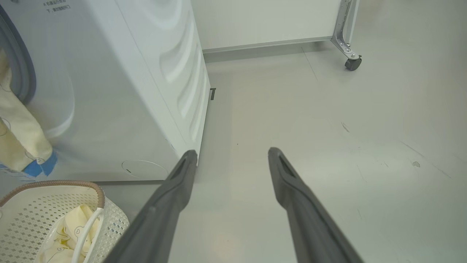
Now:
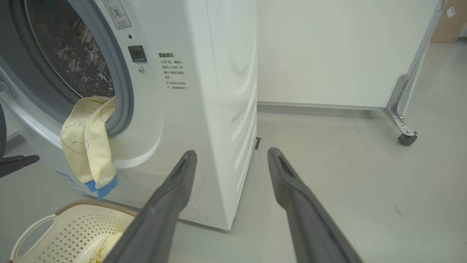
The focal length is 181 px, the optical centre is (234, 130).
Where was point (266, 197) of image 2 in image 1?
[227, 141]
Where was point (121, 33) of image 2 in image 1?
out of view
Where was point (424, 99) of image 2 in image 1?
[369, 24]
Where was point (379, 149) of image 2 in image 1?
[328, 77]
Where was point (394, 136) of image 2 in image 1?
[341, 63]
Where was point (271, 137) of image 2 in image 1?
[225, 85]
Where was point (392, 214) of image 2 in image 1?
[340, 132]
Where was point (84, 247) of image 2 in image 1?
[48, 232]
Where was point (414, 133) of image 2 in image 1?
[359, 57]
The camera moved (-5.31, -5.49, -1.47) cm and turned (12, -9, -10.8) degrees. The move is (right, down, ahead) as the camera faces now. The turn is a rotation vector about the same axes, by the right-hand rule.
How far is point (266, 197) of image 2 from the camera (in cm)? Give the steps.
In image 1: (227, 141)
Lens distortion: small
Without the rotation = (227, 141) rotated by (-12, 9, 10.8) degrees = (250, 181)
Disparity in x = 250 − 266 = -16 px
Pixels from centre = 250 − 234 = 16 px
Depth = (focal length × move right − pixels from centre × move ahead) ÷ disparity = (181 × (-5.31) − 16 × (-1.47)) ÷ (-16) = (-961.11 − (-23.52)) ÷ (-16) = -937.59 ÷ (-16) = 58.6 cm
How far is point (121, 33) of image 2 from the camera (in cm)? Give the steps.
In image 1: out of view, so can't triangulate
Estimated depth ≈ 23.6 cm
